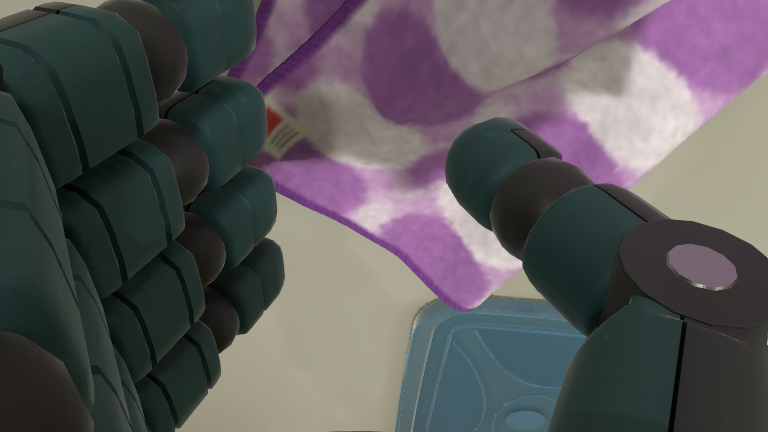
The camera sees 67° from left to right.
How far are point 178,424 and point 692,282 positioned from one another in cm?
13.2

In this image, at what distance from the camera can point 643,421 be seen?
0.09m

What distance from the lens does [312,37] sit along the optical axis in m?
0.22

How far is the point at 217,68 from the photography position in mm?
136

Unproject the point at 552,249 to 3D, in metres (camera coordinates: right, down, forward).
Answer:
(0.039, 0.008, 0.132)

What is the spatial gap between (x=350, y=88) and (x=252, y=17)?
0.10 meters

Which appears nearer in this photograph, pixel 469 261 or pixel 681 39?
pixel 681 39

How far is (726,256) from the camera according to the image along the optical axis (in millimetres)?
117

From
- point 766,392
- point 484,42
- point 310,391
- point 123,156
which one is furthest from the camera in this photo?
point 310,391

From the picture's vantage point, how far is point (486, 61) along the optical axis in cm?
20.2

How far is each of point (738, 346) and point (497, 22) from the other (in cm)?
13.3

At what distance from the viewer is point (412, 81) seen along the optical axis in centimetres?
21.8

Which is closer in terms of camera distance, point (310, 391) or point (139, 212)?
point (139, 212)

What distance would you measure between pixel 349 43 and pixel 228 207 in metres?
0.10

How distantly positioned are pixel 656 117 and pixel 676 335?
147 mm

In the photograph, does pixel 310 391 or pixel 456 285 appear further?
pixel 310 391

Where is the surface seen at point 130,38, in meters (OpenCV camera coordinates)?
(-0.047, -0.033, 0.108)

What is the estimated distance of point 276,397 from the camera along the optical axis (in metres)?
0.43

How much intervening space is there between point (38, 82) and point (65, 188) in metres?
0.03

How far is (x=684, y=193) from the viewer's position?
26.7cm

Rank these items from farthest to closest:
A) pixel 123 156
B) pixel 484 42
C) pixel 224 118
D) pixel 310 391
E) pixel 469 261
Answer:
pixel 310 391, pixel 469 261, pixel 484 42, pixel 224 118, pixel 123 156

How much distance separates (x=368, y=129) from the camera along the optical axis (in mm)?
243

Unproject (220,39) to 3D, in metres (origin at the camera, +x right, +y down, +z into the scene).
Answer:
(-0.038, -0.041, 0.133)
